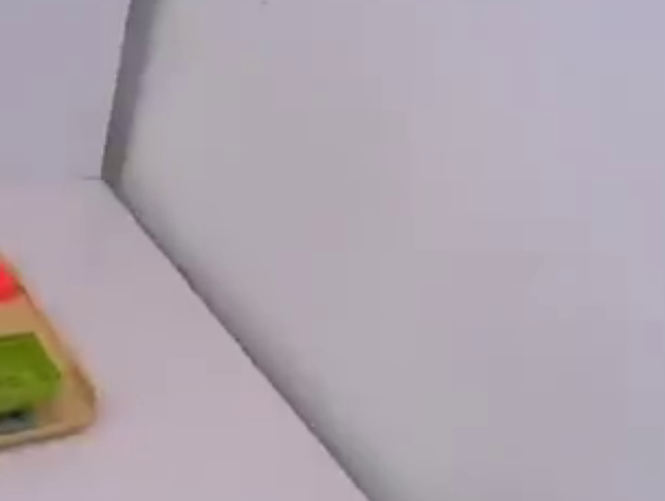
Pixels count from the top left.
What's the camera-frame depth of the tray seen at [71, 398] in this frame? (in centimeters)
It's about 66.1cm away.
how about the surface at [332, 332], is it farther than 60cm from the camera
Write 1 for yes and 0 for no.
1
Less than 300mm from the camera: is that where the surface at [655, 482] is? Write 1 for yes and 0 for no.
0
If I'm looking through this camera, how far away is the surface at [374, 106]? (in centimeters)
Estimated at 68.9cm.
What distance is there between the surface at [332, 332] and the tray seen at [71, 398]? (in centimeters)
Estimated: 22.6cm.
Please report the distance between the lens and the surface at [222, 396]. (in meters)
Roughly 0.732m from the viewpoint.
